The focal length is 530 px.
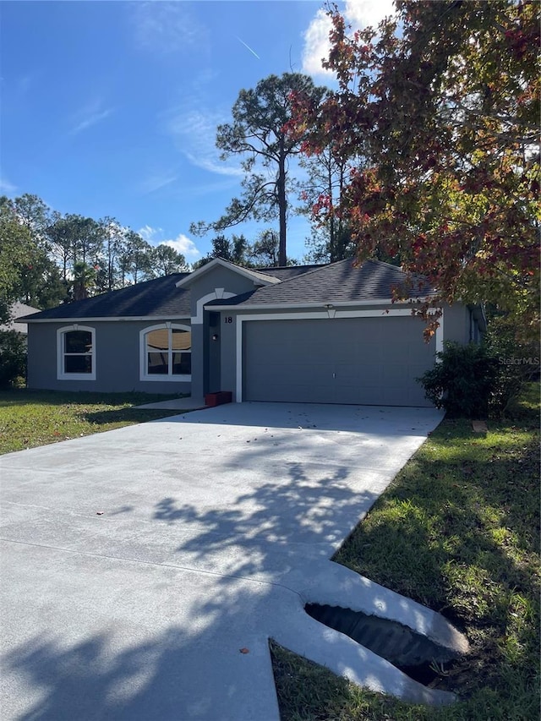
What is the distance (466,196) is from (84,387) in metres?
15.8

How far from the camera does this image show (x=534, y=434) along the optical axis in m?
9.12

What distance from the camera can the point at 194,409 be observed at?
1316 centimetres

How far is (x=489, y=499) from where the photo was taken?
543 cm

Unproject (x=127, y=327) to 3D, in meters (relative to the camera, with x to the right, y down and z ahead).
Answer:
(-4.89, -1.13, 18.09)

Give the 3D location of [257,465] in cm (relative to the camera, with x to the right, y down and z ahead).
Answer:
(-17, 137, 694)

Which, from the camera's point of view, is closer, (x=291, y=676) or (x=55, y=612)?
(x=291, y=676)

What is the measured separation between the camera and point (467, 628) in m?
3.19

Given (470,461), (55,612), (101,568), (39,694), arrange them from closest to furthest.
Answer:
(39,694) → (55,612) → (101,568) → (470,461)

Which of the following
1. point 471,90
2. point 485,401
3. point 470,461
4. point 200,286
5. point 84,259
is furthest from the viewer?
point 84,259

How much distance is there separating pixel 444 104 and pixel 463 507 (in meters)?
4.32

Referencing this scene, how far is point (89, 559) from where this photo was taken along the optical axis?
3.99 meters

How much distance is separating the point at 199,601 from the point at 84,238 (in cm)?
5661

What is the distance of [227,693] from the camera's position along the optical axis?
8.20 feet

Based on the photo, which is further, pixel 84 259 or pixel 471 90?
pixel 84 259

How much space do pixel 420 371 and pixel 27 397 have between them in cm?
1207

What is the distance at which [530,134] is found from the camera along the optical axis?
19.0 ft

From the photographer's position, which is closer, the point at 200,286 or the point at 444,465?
the point at 444,465

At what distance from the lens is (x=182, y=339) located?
17297 millimetres

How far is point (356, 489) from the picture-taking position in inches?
227

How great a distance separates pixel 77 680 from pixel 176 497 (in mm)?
2950

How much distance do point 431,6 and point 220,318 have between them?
443 inches

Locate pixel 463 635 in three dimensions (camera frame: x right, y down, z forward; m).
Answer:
(1.14, 1.62, 3.12)
